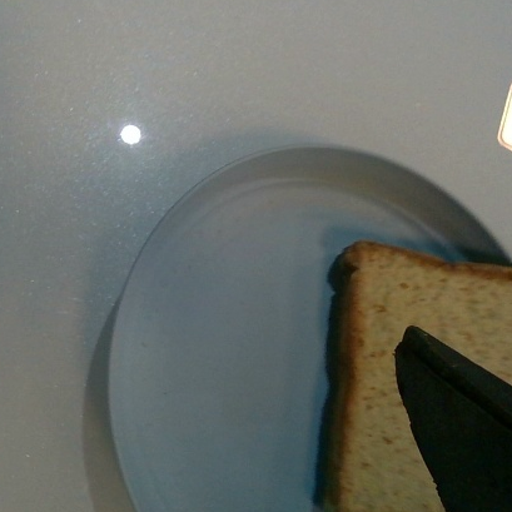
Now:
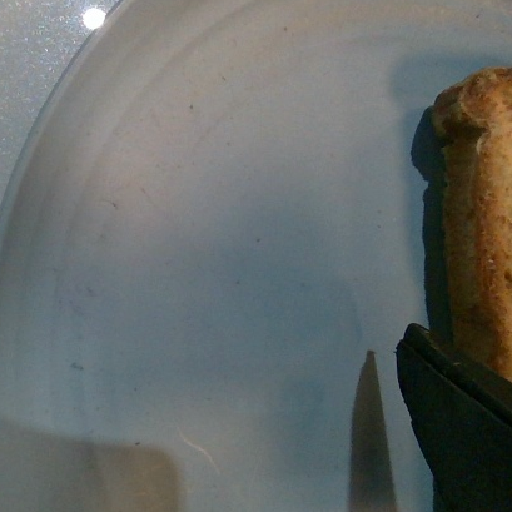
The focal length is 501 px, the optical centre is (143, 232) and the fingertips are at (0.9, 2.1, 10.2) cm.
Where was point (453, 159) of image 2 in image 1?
[346, 282]
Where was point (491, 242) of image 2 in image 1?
[353, 323]
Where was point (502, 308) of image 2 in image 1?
[355, 355]
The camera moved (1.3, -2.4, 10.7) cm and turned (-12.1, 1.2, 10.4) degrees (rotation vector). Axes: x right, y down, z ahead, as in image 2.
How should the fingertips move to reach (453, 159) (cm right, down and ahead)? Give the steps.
In image 1: (346, 282)
Lens distortion: small
Without the rotation = (346, 282) rotated by (12.1, -1.2, -10.4) degrees = (332, 140)
Shift in x = 332 - 453 = -121 px
Pixels from centre = 332 - 143 = 189 px
Depth = (focal length * move right - pixels from centre * move ahead) / shift = (501 * 1.3 - 189 * 10.7) / (-121) = (651.3 - 2022.3) / (-121) = -1371 / (-121) = 11.3 cm
Right of the camera = (x - centre x) * depth / focal length = (453 - 143) * 11.3 / 501 = 7.0 cm
Down from the camera = (y - centre y) * depth / focal length = (159 - 232) * 11.3 / 501 = -1.6 cm
From the fingertips = (right, down, depth) - fingertips = (7.0, -1.6, 11.3) - (0.9, 2.1, 10.2) = (6.1, -3.7, 1.1) cm
Between the fingers? no
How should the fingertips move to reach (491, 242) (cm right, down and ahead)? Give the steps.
In image 1: (353, 323)
Lens distortion: small
Without the rotation = (353, 323) rotated by (12.1, -1.2, -10.4) degrees = (342, 179)
Shift in x = 342 - 491 = -149 px
Pixels from centre = 342 - 143 = 199 px
Depth = (focal length * move right - pixels from centre * move ahead) / shift = (501 * 1.3 - 199 * 10.7) / (-149) = (651.3 - 2129.3) / (-149) = -1478 / (-149) = 9.9 cm
Right of the camera = (x - centre x) * depth / focal length = (491 - 143) * 9.9 / 501 = 6.9 cm
Down from the camera = (y - centre y) * depth / focal length = (242 - 232) * 9.9 / 501 = 0.2 cm
From the fingertips = (right, down, depth) - fingertips = (6.9, 0.2, 9.9) - (0.9, 2.1, 10.2) = (6.0, -1.9, -0.3) cm
Between the fingers? no
